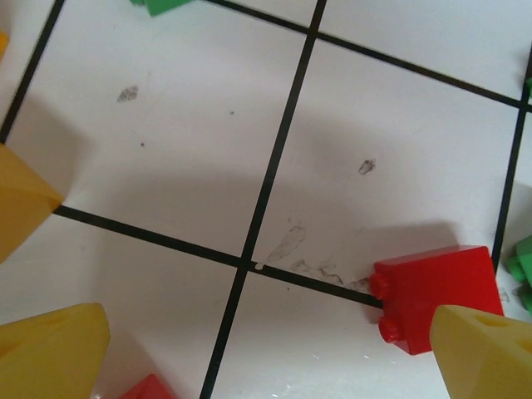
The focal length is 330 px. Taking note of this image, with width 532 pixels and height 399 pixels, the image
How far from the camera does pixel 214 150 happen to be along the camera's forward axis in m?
0.13

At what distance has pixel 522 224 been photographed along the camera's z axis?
13.8 centimetres

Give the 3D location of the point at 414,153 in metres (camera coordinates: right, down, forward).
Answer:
(0.063, -0.020, 0.137)

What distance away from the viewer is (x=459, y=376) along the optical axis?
0.08m

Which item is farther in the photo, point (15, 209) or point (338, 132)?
point (338, 132)

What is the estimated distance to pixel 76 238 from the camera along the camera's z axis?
0.392 feet

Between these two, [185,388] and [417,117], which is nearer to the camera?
[185,388]

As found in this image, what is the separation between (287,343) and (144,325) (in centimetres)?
5.3

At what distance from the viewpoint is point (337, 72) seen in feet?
0.45

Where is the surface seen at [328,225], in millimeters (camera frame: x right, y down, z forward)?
(25, 10, 130)

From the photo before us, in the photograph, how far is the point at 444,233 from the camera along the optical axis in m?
0.13

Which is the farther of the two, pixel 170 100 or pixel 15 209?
pixel 170 100

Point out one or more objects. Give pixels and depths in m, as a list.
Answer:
- red lego [436,287]: 0.116 m
- tiles [270,325]: 0.123 m

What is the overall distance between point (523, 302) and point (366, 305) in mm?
67

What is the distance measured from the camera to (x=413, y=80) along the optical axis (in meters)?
0.14

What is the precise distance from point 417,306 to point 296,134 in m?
0.08

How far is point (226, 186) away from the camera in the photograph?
12.7cm
